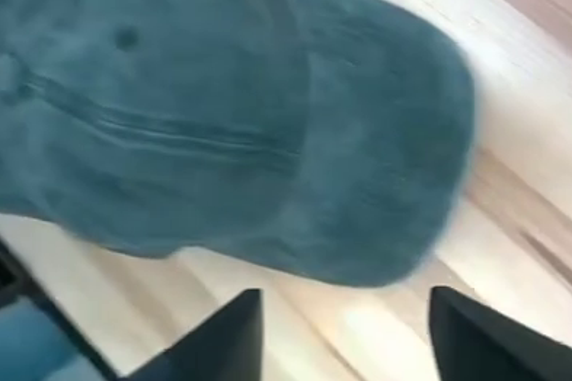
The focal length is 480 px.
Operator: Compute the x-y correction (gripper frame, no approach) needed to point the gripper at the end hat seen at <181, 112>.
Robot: You'd move 6.4 cm left and 3.4 cm up.
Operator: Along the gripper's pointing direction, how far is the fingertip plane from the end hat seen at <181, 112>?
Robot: The end hat seen at <181, 112>: 10.8 cm.
